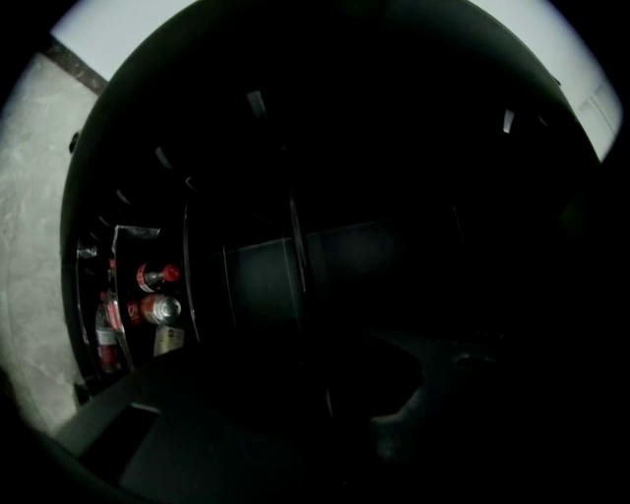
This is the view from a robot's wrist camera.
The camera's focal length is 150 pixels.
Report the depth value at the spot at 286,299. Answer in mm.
approximately 274 millimeters

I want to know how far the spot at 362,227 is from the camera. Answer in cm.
approximately 28.0 centimeters

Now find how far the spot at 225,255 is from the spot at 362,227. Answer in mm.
approximately 295 millimeters

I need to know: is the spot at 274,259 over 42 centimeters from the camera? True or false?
false

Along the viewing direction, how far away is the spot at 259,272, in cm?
approximately 28.8 centimeters

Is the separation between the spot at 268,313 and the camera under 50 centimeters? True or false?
true

